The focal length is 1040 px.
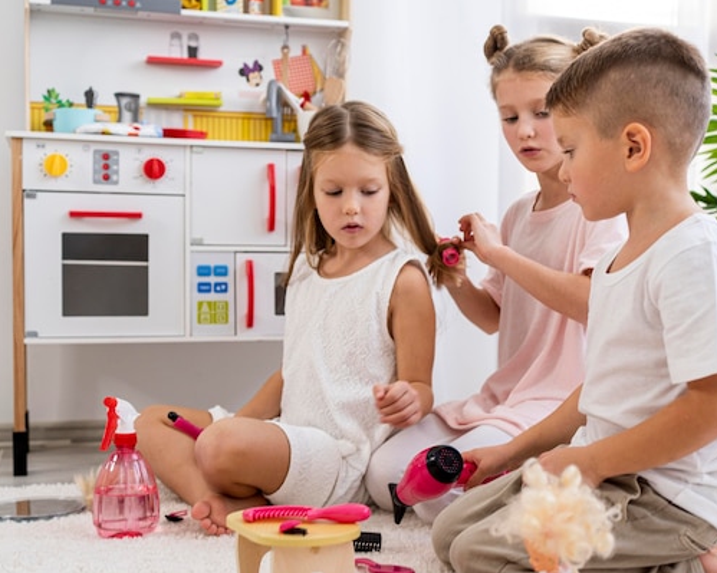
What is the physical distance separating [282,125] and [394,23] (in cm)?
40

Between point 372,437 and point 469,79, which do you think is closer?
point 372,437

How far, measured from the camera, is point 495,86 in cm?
173

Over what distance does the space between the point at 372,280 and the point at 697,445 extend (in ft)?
2.55

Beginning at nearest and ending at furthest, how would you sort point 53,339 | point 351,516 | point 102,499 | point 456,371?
point 351,516 → point 102,499 → point 53,339 → point 456,371

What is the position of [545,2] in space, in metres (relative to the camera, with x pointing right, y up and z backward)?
(0.50, 0.75, -2.77)

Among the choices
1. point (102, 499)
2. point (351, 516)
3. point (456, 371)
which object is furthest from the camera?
point (456, 371)

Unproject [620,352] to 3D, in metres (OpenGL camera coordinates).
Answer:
(0.30, -0.08, -1.19)

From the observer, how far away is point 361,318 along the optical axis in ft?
5.75

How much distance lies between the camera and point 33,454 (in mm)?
2477

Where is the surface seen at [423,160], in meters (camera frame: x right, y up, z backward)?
(0.17, 0.33, -2.69)

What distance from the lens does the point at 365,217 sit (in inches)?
68.5

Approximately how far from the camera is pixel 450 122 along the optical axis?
2.69 m

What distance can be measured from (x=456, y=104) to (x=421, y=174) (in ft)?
0.67

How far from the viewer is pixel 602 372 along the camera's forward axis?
47.8 inches

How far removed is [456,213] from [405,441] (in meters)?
1.10

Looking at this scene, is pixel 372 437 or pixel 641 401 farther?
pixel 372 437

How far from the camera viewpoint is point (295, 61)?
2.76 metres

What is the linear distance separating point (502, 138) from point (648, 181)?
1533mm

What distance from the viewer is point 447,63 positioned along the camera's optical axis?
271 centimetres

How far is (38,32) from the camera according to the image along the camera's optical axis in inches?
103

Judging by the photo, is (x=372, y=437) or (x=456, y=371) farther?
(x=456, y=371)

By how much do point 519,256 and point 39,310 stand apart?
1.14m
